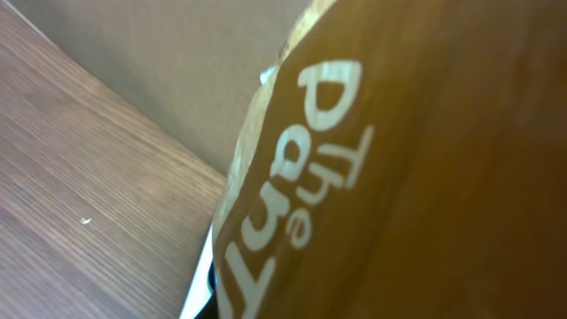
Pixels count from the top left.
The z-distance from the camera to the spot at pixel (21, 62) is 32.4 centimeters.
The z-distance from the camera to the spot at pixel (61, 258) is 21.8 centimeters.
The z-distance from the camera to the spot at pixel (70, 298) is 20.5 centimeters.
